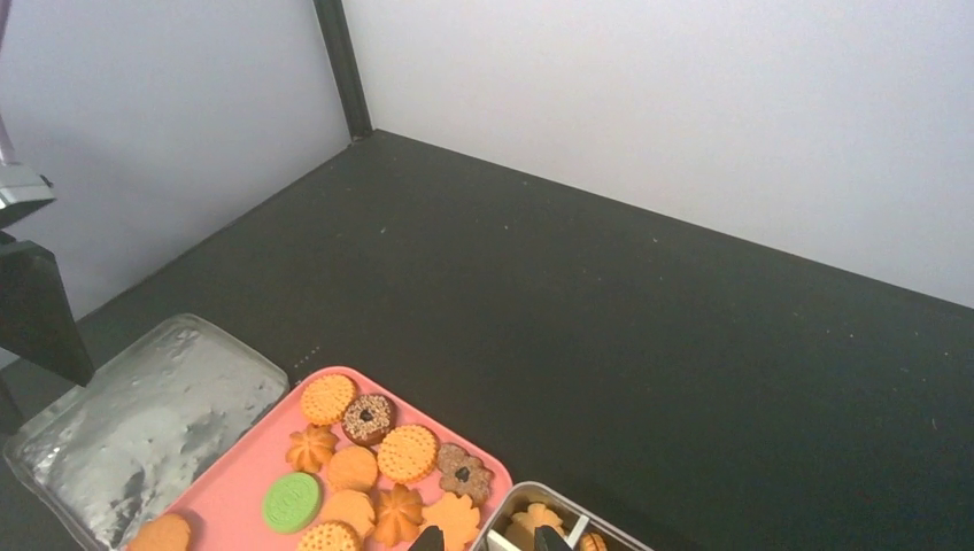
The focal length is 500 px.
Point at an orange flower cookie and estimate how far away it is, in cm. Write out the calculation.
Location: (407, 450)
Opposite edges: (378, 454), (435, 454)
Size in pixels = 435 - 378 = 57 px
Actual size ≈ 4.5 cm
Distance = focal length * actual size / size in pixels = 500 * 4.5 / 57 = 39.5 cm
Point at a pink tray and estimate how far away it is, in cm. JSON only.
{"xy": [217, 504], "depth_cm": 37.7}
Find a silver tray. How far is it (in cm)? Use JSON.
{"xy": [120, 444], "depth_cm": 41.9}
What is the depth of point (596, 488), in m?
0.369
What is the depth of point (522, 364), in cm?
45.4
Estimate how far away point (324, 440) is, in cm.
40.2
